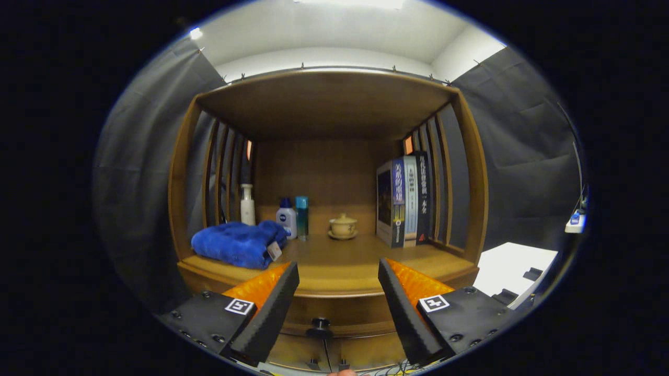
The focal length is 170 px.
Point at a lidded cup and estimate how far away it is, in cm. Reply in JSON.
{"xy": [343, 225], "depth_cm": 47.7}
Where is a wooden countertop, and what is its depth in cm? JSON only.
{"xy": [339, 266], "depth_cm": 29.5}
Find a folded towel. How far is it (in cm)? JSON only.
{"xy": [238, 243], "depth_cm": 25.5}
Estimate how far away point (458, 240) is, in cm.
31.3
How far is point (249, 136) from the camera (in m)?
0.489
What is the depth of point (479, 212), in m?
0.222
